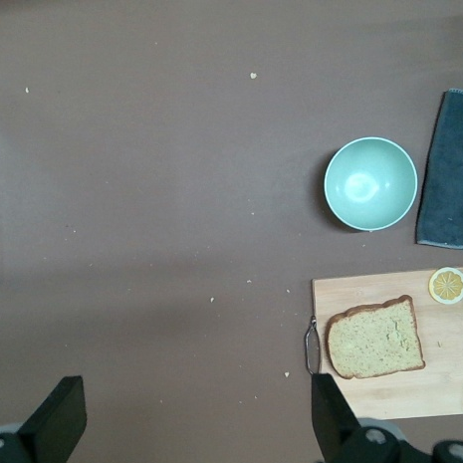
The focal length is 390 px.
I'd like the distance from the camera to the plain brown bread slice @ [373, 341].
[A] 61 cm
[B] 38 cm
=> A
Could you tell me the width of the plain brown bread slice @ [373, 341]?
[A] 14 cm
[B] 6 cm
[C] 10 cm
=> A
